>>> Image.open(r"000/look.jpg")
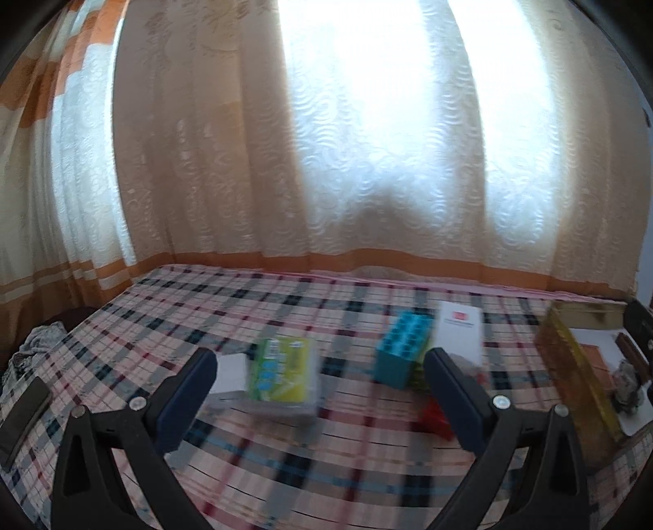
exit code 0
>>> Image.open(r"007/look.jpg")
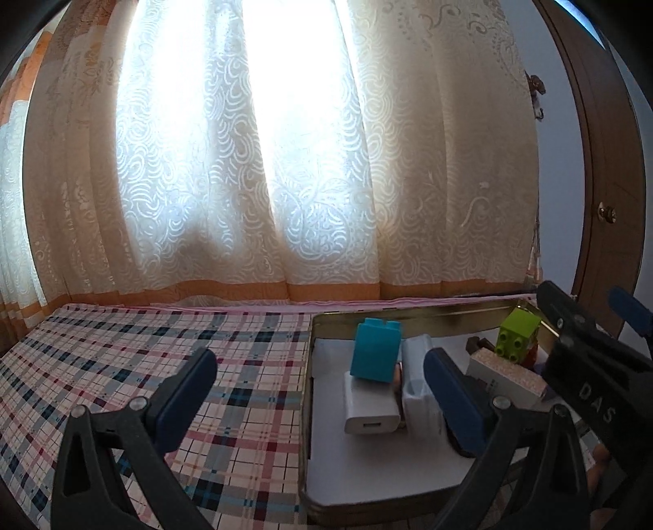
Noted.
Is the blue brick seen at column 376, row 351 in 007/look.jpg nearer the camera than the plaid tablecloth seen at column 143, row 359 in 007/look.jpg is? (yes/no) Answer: yes
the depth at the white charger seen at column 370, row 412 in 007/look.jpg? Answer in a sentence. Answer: The distance from the camera to the white charger seen at column 370, row 412 in 007/look.jpg is 14.4 centimetres.
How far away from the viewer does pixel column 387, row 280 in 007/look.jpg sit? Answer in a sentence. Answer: Along the camera's viewing axis, pixel column 387, row 280 in 007/look.jpg is 38.6 centimetres out.
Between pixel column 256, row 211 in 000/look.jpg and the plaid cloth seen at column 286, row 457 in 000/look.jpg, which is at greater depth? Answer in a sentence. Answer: As for pixel column 256, row 211 in 000/look.jpg and the plaid cloth seen at column 286, row 457 in 000/look.jpg, the farther away is pixel column 256, row 211 in 000/look.jpg.
